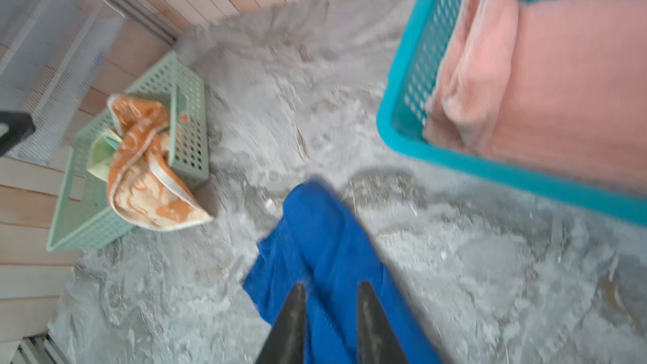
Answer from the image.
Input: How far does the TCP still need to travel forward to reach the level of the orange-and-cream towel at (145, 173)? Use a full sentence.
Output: Along the tool axis, the orange-and-cream towel at (145, 173) sits beyond the tool tip by 28.4 centimetres.
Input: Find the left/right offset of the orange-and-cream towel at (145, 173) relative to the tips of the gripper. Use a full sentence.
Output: The off-center distance of the orange-and-cream towel at (145, 173) from the gripper centerline is 27.4 centimetres left.
